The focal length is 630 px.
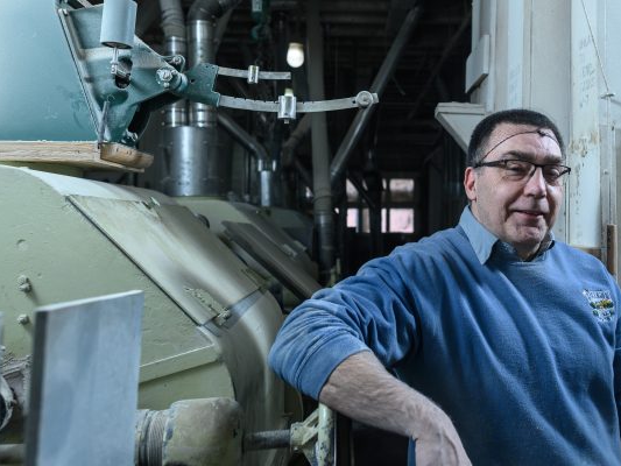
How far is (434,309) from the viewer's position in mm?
1286

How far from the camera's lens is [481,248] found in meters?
1.39

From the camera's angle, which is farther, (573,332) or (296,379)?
(573,332)

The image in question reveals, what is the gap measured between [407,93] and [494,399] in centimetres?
796

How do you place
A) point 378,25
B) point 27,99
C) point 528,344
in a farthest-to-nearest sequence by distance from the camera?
1. point 378,25
2. point 27,99
3. point 528,344

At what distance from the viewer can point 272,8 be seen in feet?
18.4

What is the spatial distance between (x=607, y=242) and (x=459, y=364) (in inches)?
44.4

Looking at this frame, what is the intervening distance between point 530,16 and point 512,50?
0.20 meters

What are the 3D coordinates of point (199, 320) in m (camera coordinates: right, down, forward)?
(-0.28, 0.22, 1.62)

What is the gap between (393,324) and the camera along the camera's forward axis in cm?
122

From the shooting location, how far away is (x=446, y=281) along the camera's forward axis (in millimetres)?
1321

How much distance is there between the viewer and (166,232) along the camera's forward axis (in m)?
2.20

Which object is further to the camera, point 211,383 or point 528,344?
point 211,383

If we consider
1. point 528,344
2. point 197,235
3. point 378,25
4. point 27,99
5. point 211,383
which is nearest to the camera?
point 528,344

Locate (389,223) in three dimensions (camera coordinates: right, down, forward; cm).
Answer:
(151, -19, 1203)

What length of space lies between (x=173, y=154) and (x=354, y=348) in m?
3.03

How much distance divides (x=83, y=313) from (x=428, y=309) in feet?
2.49

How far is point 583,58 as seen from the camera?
92.4 inches

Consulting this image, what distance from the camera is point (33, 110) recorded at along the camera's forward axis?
201 cm

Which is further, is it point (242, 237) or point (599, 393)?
point (242, 237)

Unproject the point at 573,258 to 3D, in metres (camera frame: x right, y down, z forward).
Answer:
(0.66, 0.06, 1.56)

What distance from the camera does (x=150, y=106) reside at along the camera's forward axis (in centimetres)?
226

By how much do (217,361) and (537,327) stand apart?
2.51 feet
